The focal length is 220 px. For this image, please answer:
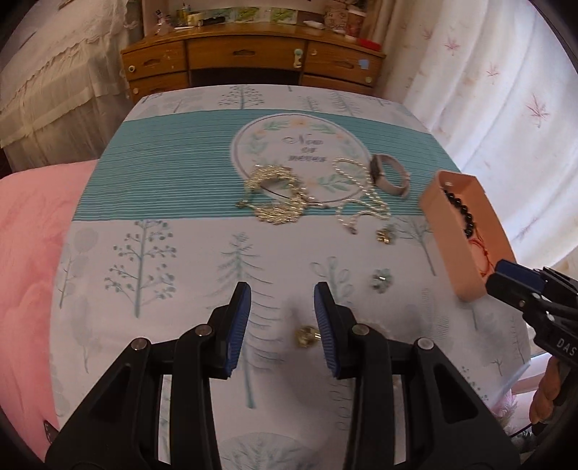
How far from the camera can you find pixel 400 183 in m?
0.290

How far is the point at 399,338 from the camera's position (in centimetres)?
17.4

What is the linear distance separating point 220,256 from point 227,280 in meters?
0.026

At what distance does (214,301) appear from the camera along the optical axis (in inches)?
7.11

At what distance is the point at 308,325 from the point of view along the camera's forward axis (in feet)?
0.583

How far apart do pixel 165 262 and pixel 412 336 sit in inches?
10.09

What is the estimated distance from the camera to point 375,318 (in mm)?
185

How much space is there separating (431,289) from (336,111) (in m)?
0.349

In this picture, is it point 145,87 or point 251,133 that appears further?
point 145,87

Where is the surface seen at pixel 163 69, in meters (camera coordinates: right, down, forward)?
(-0.541, -0.710, 0.702)

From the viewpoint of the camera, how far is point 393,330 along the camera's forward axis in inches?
7.05

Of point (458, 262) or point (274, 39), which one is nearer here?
point (458, 262)

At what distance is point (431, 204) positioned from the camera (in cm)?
24.6

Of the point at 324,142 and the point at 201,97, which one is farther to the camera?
the point at 201,97

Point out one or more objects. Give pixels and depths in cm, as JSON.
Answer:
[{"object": "tree-patterned cloth", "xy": [181, 282], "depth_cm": 18.5}, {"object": "wooden dresser", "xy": [249, 58], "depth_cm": 72.5}]

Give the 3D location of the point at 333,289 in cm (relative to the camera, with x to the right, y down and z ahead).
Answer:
(4.6, 5.8, 19.8)

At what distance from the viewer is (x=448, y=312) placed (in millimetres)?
190

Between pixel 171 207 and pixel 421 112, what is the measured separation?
78.7 cm
